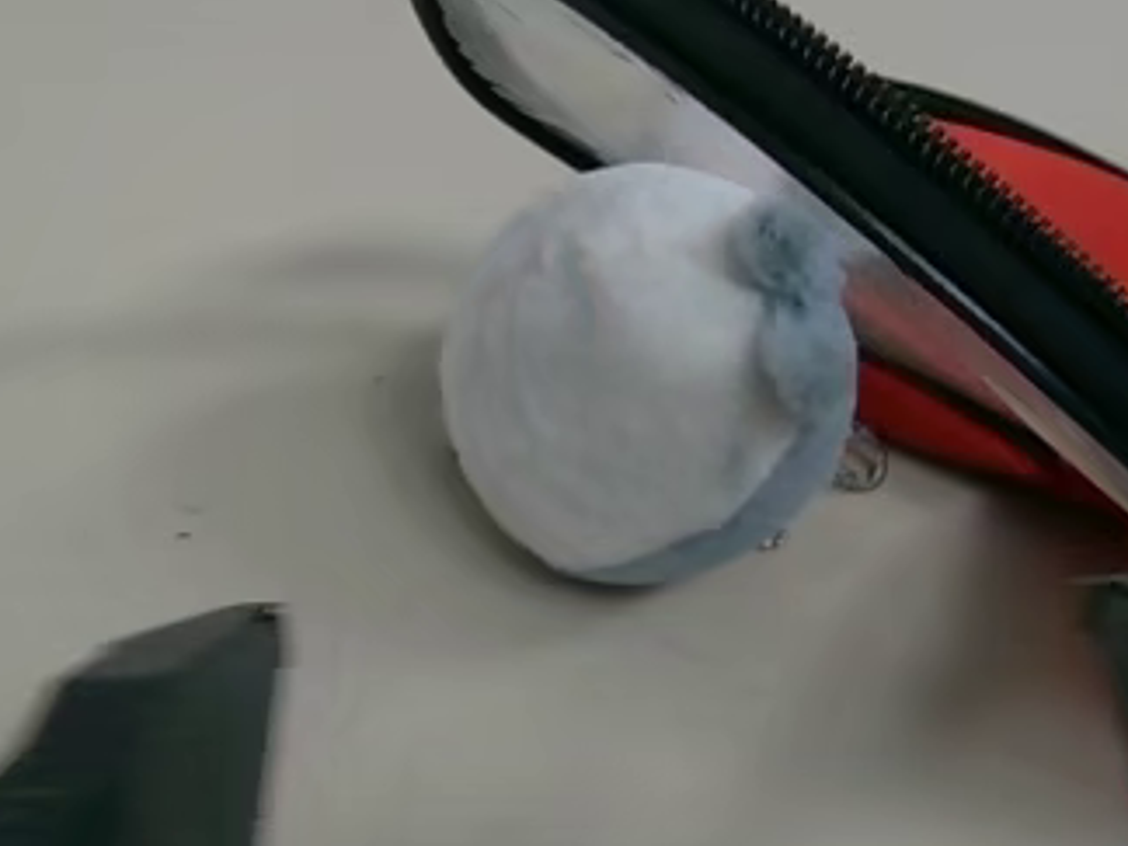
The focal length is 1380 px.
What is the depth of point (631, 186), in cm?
20.1
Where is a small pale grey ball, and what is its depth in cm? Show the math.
Position in the image: (645, 367)
Endpoints: (647, 161), (647, 586)
Size in pixels = 586 - 161 = 425 px
True size ~ 6.5 cm
Depth = focal length * true size / size in pixels = 1380 * 6.5 / 425 = 21.1 cm
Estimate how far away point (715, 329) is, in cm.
19.2
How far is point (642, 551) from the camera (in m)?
0.211
